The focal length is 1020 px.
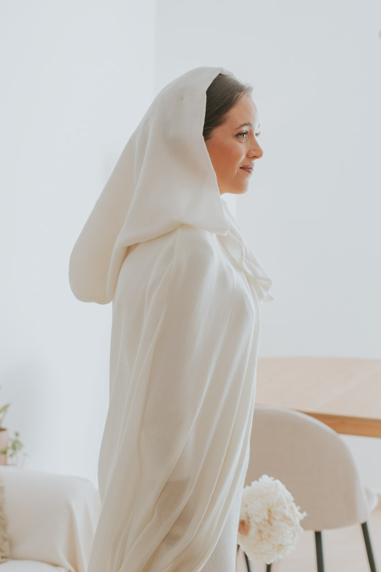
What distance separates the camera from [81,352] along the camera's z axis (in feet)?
15.4

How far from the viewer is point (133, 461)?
5.47 ft

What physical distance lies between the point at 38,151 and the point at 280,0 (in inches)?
69.3

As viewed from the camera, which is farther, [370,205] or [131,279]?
[370,205]

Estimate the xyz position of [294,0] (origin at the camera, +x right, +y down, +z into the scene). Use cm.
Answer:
(54, -147, 521)

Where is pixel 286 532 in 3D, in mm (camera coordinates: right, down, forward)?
(181, 464, 1992)

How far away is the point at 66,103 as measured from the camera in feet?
14.5

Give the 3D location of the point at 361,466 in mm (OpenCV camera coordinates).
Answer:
(859, 901, 5286)

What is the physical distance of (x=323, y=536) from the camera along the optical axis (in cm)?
477

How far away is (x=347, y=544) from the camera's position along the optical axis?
4.66 m

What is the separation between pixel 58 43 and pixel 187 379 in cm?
297

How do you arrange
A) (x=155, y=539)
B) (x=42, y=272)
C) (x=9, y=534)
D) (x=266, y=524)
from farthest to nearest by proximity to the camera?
(x=42, y=272) > (x=9, y=534) > (x=266, y=524) > (x=155, y=539)

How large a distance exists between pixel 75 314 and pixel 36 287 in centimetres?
37

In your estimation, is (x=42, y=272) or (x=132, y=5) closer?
(x=42, y=272)

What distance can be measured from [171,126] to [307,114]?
3532 millimetres

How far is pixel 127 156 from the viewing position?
1984 mm

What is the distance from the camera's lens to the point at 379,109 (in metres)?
5.11

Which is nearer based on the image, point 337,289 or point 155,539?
point 155,539

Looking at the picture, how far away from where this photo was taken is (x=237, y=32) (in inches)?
210

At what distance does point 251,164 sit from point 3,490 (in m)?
1.58

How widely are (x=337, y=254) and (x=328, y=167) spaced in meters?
0.45

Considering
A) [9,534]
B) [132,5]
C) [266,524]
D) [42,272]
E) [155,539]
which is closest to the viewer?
[155,539]

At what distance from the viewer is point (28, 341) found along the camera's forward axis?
4225 millimetres
